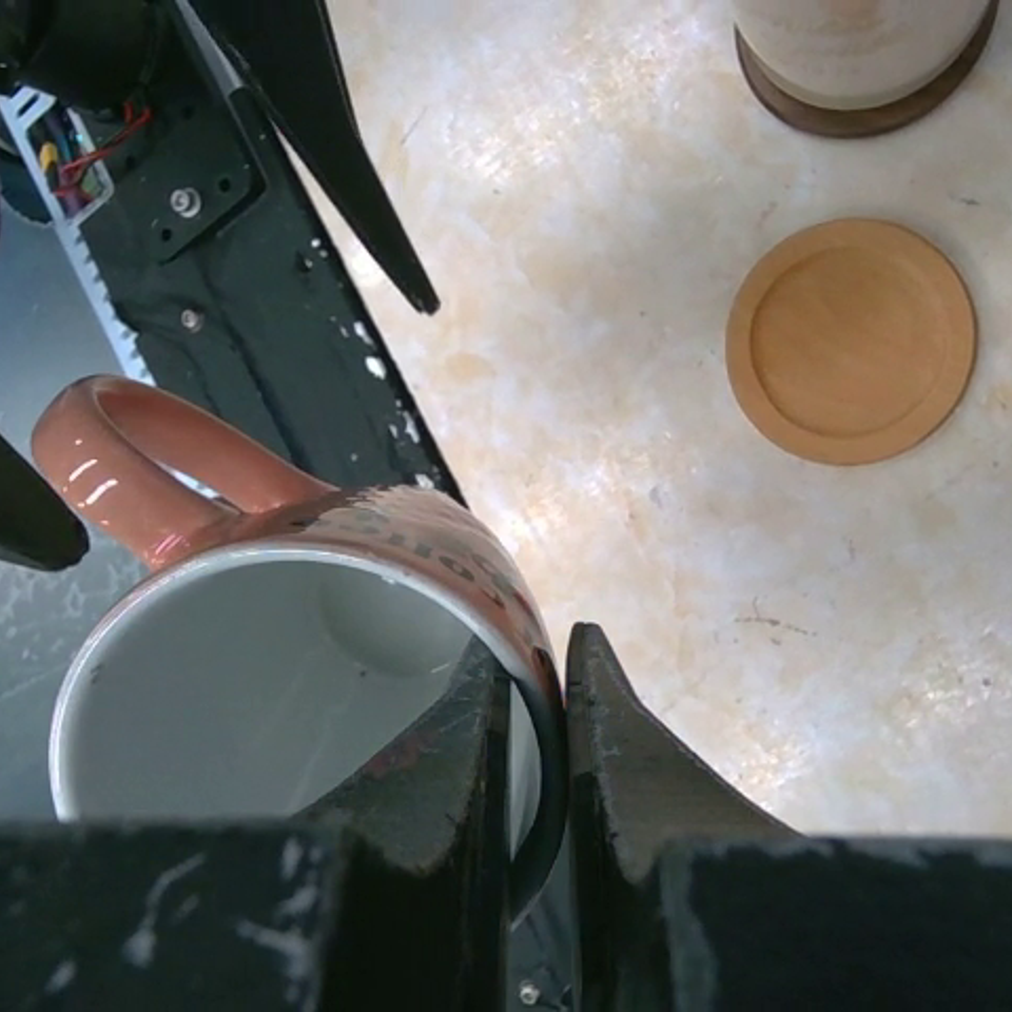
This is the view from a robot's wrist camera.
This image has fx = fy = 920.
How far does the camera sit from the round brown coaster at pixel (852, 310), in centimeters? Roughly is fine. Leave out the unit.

34

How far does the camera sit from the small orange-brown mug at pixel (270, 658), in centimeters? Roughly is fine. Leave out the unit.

16

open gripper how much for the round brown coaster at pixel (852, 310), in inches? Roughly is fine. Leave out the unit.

3

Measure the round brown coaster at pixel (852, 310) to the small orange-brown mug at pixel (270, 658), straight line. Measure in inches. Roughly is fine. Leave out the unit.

10

